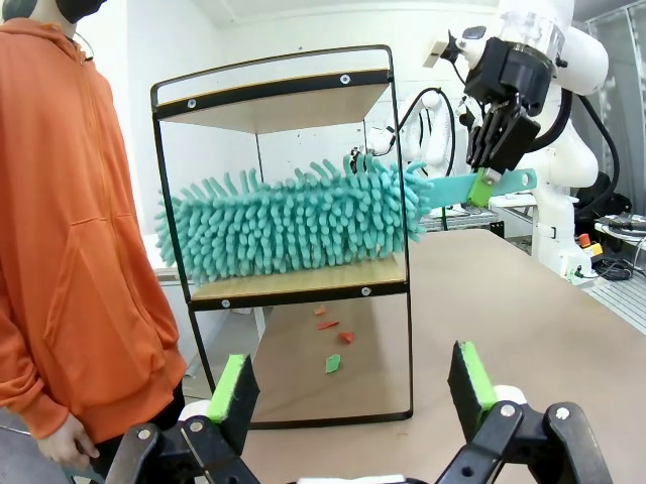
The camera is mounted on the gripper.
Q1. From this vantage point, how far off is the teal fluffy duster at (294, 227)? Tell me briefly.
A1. It's roughly 34.2 centimeters from the lens.

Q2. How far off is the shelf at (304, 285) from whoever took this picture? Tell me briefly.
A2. Looks like 32.7 centimeters.

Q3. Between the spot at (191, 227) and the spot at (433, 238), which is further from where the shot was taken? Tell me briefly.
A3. the spot at (433, 238)

